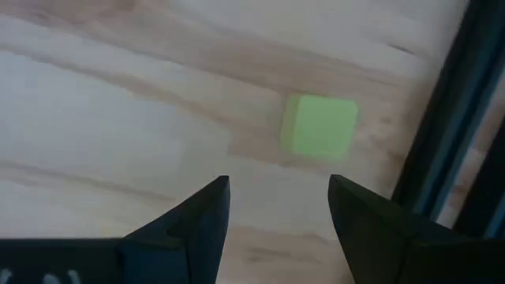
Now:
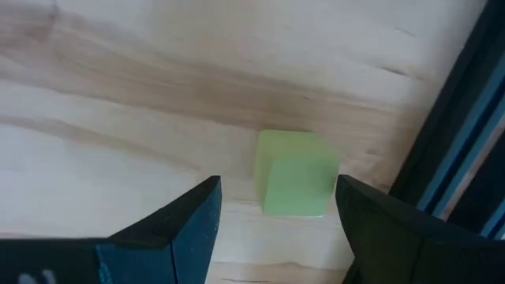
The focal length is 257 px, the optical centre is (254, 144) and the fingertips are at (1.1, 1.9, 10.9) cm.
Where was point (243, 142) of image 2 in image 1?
[274, 103]
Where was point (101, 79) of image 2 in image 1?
[169, 45]
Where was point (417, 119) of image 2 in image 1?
[424, 94]
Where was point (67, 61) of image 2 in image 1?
[143, 27]
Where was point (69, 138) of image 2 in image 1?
[135, 91]
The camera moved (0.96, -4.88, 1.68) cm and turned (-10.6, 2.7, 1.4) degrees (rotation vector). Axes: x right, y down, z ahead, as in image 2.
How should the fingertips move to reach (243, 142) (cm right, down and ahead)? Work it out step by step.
Match in image 1: (274, 103)
Lens distortion: small
Corrected for the turn = (274, 103) rotated by (10.6, -2.7, -1.4) degrees = (261, 52)
Parallax in y = 52 - 142 = -90 px
Pixels from centre = 52 - 144 = -92 px
Depth = (focal length * move down - pixels from centre * move ahead) / parallax = (257 * (-4.88) - (-92) * 1.68) / (-90) = (-1254.16 - (-154.56)) / (-90) = -1099.6 / (-90) = 12.2 cm
Right of the camera = (x - centre x) * depth / focal length = (243 - 254) * 12.2 / 257 = -0.5 cm
Down from the camera = (y - centre y) * depth / focal length = (142 - 144) * 12.2 / 257 = -0.1 cm
Offset = (right, down, depth) - fingertips = (-0.5, -0.1, 12.2) - (1.1, 1.9, 10.9) = (-1.6, -2.0, 1.3) cm
Between the fingers? no
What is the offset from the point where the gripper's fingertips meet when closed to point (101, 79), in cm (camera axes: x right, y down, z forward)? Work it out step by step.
Match in image 1: (169, 45)
Lens distortion: small
Corrected for the turn = (169, 45) rotated by (10.6, -2.7, -1.4) degrees = (143, -14)
Parallax in y = -14 - 79 = -93 px
Pixels from centre = -14 - 144 = -158 px
Depth = (focal length * move down - pixels from centre * move ahead) / parallax = (257 * (-4.88) - (-158) * 1.68) / (-93) = (-1254.16 - (-265.44)) / (-93) = -988.72 / (-93) = 10.6 cm
Right of the camera = (x - centre x) * depth / focal length = (101 - 254) * 10.6 / 257 = -6.3 cm
Down from the camera = (y - centre y) * depth / focal length = (79 - 144) * 10.6 / 257 = -2.7 cm
Offset = (right, down, depth) - fingertips = (-6.3, -2.7, 10.6) - (1.1, 1.9, 10.9) = (-7.4, -4.6, -0.3) cm
Between the fingers? no
